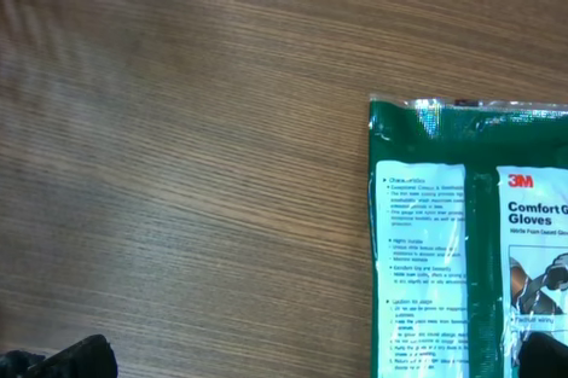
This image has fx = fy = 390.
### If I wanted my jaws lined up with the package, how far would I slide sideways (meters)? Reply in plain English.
With respect to the gripper tips, the lateral displacement of the package is 0.089 meters right.

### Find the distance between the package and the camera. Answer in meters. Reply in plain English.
The package is at a depth of 0.221 meters.

